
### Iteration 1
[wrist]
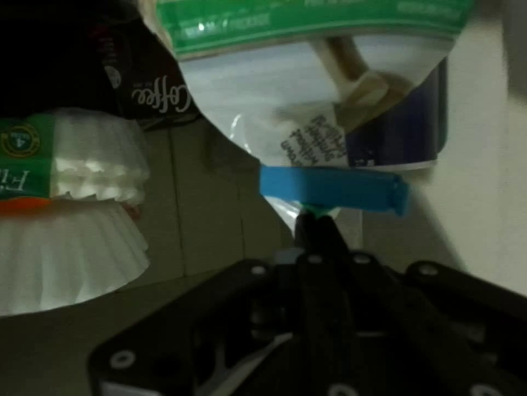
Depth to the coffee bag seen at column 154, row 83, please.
Approx. 12.0 inches
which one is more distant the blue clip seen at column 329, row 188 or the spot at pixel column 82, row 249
The spot at pixel column 82, row 249
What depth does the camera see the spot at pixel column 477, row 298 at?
Approx. 4.4 inches
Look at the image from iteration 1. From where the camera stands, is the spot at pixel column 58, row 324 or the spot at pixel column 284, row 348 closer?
The spot at pixel column 284, row 348
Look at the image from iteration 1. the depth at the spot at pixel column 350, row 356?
Approx. 3.1 inches

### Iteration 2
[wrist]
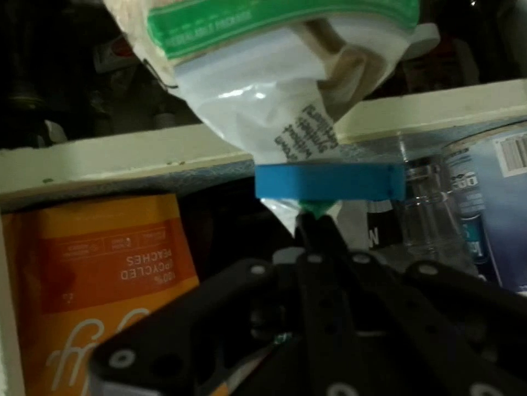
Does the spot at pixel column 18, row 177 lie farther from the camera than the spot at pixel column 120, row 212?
No
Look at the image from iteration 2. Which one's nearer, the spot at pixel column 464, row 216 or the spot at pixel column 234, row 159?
The spot at pixel column 234, row 159
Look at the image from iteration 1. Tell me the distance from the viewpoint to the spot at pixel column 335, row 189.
Approx. 6.1 inches

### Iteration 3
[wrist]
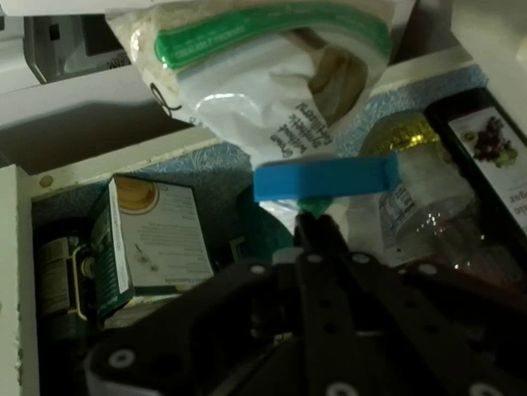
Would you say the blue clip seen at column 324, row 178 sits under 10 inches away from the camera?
Yes
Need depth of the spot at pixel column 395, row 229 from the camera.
Approx. 15.1 inches
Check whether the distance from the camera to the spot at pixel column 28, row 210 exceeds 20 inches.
No

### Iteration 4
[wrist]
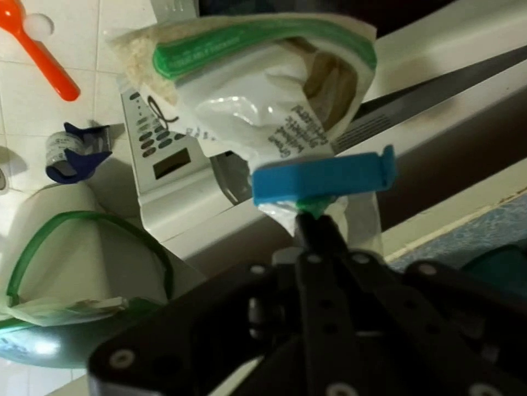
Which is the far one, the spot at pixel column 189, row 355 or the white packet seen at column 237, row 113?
The white packet seen at column 237, row 113
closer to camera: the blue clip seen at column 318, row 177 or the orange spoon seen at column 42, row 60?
The blue clip
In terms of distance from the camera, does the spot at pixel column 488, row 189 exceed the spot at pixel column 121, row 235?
No

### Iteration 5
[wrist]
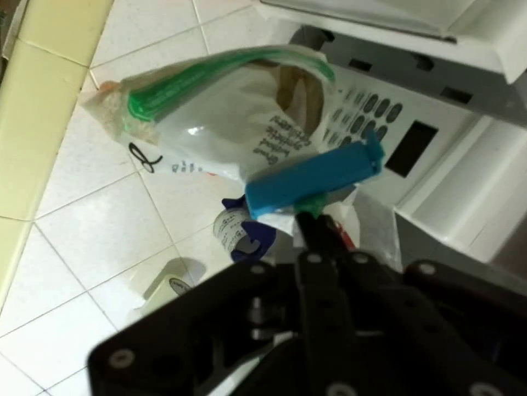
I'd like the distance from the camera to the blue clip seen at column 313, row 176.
Approx. 6.3 inches
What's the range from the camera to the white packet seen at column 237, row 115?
Approx. 6.1 inches
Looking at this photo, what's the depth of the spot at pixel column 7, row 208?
Approx. 13.9 inches
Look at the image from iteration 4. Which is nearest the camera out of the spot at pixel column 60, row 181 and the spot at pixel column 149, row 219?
The spot at pixel column 149, row 219

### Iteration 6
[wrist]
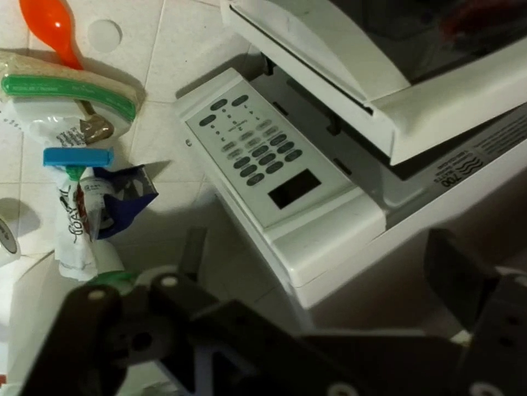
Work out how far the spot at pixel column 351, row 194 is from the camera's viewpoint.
Approx. 11.8 inches
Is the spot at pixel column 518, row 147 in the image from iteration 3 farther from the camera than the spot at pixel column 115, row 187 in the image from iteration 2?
Yes
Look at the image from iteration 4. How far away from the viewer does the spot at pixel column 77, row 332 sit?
Approx. 18.8 inches
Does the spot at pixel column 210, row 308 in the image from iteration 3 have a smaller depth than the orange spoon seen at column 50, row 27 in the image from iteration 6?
Yes
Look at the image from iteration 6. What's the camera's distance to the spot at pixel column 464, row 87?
Approx. 10.0 inches
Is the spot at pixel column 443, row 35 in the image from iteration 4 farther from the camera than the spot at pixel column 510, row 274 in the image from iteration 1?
Yes
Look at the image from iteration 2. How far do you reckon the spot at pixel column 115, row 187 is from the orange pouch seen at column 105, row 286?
Approx. 2.4 inches
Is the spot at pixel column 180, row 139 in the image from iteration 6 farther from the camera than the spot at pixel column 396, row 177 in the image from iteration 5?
Yes
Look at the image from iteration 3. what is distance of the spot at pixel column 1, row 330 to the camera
Approx. 10.0 inches
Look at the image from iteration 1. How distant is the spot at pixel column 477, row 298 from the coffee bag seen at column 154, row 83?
Approx. 10.4 inches
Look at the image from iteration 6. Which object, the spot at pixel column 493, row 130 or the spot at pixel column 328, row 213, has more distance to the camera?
The spot at pixel column 493, row 130
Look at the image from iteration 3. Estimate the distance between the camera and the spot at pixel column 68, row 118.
Approx. 15.8 inches
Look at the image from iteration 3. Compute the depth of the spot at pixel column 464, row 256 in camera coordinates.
Approx. 13.9 inches
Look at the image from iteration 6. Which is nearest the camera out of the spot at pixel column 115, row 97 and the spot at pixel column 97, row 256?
The spot at pixel column 115, row 97
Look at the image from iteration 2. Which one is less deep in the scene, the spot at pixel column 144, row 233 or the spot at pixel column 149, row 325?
The spot at pixel column 149, row 325
